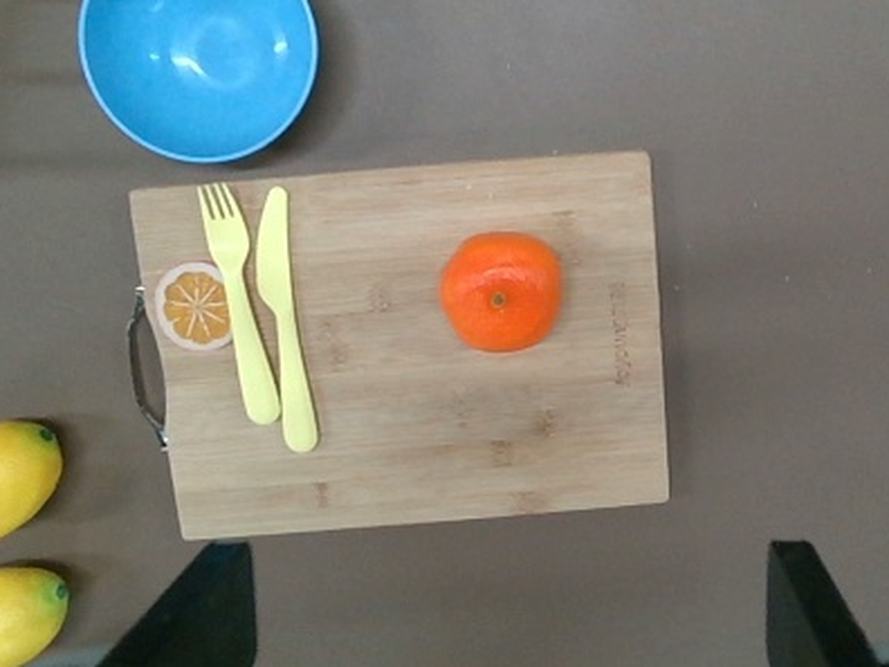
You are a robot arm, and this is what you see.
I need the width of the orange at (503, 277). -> 2.8 inches
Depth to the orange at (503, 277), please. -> 19.7 inches
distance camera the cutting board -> 22.6 inches
